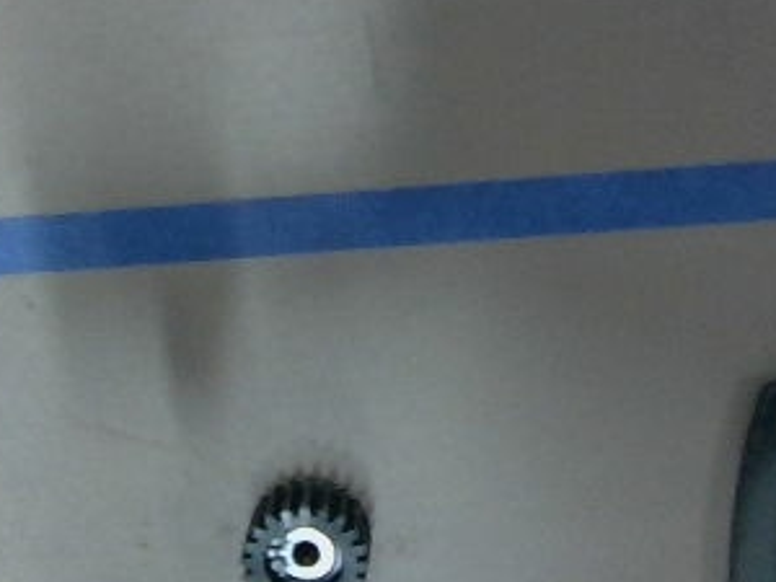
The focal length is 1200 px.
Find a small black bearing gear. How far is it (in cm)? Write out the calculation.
Location: (309, 541)
Opposite edges: (248, 529), (366, 568)
Apparent size = sqrt((366 - 248)^2 + (568 - 529)^2) = 124 px
Real size ≈ 2.1 cm
Distance from the camera = focal length * real size / apparent size = 1200 * 2.1 / 124 = 20.3 cm
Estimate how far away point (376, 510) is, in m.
0.209
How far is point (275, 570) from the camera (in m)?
0.205
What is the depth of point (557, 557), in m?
0.210
